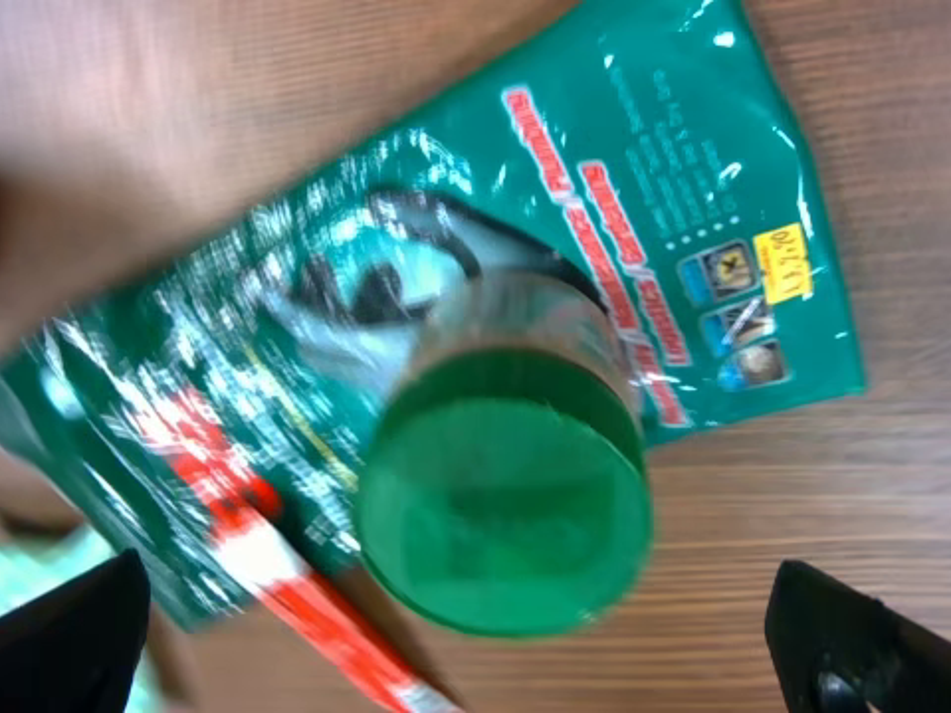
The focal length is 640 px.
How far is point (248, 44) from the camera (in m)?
0.188
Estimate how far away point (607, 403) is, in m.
0.134
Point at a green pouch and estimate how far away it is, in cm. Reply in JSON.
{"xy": [603, 169], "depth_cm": 17.4}
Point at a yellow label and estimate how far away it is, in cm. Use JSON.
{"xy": [783, 244], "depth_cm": 17.7}
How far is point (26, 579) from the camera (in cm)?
25.5
